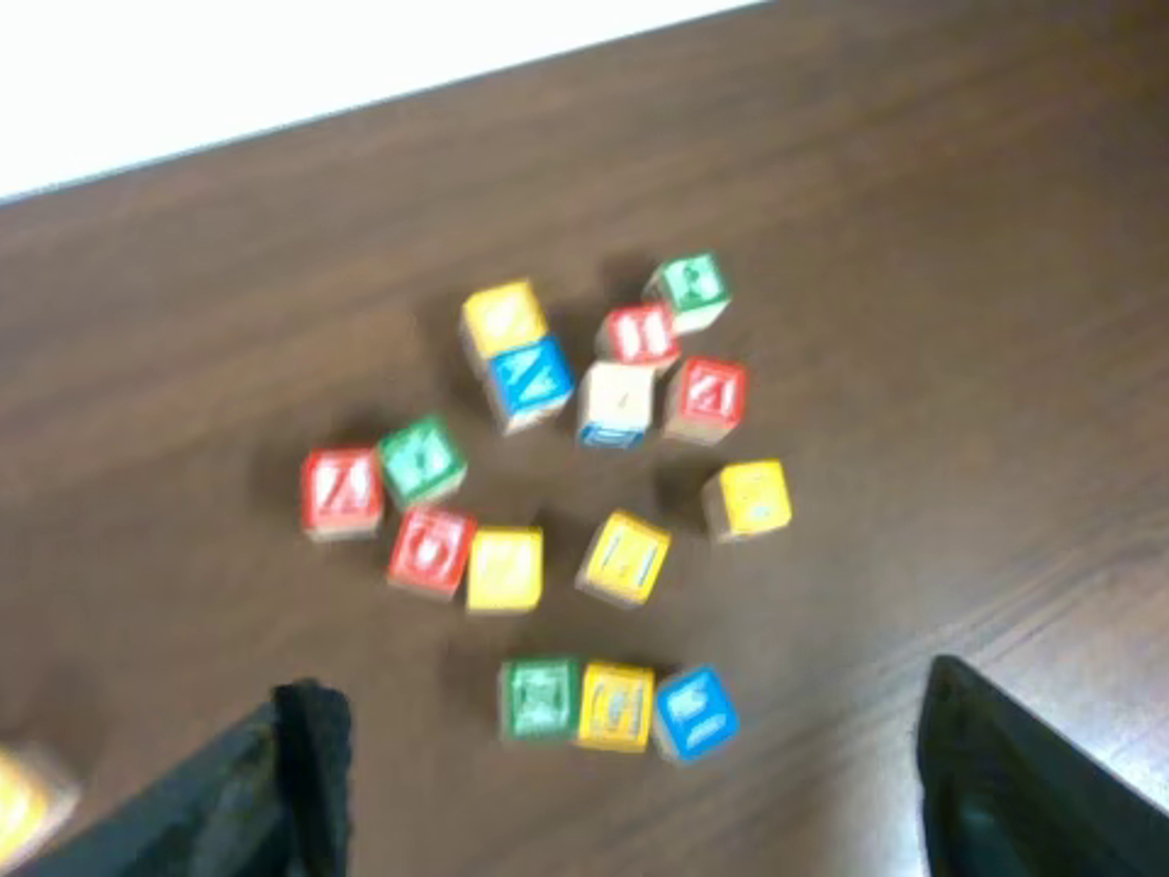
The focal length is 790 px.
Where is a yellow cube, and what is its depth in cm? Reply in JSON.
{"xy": [617, 685], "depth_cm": 34.4}
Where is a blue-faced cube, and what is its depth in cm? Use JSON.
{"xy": [692, 717], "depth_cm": 34.6}
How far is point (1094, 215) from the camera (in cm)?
53.2
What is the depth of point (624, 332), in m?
0.394
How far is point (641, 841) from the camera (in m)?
0.356
